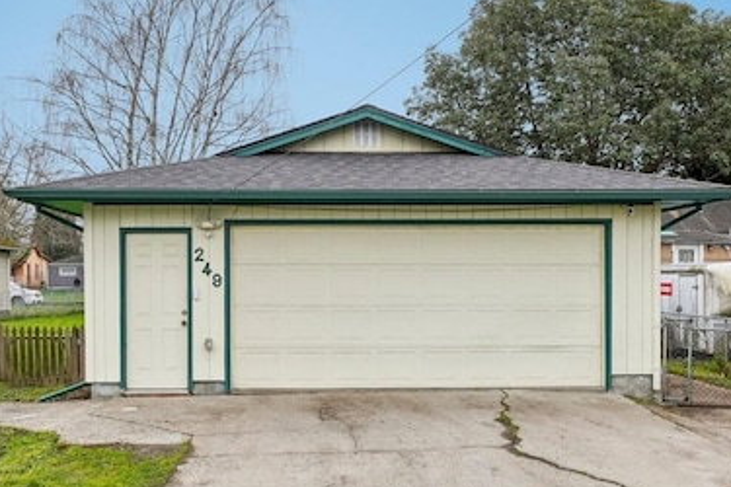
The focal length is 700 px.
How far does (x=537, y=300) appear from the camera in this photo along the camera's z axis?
9082mm

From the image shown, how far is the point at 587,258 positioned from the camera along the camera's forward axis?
9111 millimetres

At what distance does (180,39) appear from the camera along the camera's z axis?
23.8 m

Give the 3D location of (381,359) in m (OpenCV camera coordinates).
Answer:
(0.20, 1.50, 8.96)

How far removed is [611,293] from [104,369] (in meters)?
6.46

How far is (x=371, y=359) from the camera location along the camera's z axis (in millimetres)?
8958

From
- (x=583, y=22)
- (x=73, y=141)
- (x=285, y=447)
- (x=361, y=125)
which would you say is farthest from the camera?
(x=583, y=22)

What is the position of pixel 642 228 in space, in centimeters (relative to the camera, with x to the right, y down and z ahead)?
(349, -16, 908)

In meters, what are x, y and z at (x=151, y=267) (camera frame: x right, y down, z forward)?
(-2.69, 0.31, 8.71)

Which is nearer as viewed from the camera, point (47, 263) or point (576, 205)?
point (576, 205)

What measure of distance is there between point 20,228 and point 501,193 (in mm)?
35663

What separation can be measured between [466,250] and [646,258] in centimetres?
224

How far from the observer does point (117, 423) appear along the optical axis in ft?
23.2

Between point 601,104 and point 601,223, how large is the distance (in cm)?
1997

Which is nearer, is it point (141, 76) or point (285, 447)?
point (285, 447)

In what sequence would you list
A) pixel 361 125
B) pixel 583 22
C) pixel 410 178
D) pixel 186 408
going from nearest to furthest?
pixel 186 408, pixel 410 178, pixel 361 125, pixel 583 22

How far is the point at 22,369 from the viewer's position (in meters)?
10.2

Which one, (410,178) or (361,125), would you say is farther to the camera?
(361,125)

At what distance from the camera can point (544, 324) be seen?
29.7 ft

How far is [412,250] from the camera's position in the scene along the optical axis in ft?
29.9

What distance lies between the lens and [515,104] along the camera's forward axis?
96.7 ft

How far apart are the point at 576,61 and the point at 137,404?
2377 centimetres

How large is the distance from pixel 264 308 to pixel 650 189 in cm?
491
